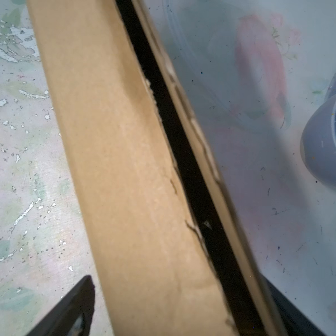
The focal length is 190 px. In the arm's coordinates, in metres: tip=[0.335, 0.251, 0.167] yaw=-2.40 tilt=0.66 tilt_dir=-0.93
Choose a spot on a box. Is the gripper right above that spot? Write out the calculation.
Box: at (121, 174)
Going straight down, the gripper lands at: (167, 282)
Gap right in the image ~ -0.021 m
Gap up in the image ~ 0.045 m
Image right, in the arm's axes = (cos(yaw), sin(yaw)) = (cos(-2.40), sin(-2.40)) = (-0.737, -0.675)
Image up, in the arm's axes = (-sin(yaw), cos(yaw)) = (0.675, -0.737)
Move = gap right * image right + gap up * image up = -0.021 * (-0.737, -0.675) + 0.045 * (0.675, -0.737) = (0.046, -0.019) m
Target = tip + move = (0.335, 0.251) + (0.046, -0.019) = (0.381, 0.232) m
Length of the move = sqrt(0.046**2 + (-0.019)**2) = 0.050 m
Lined up (within 0.02 m)? 0.050 >= 0.02, so no
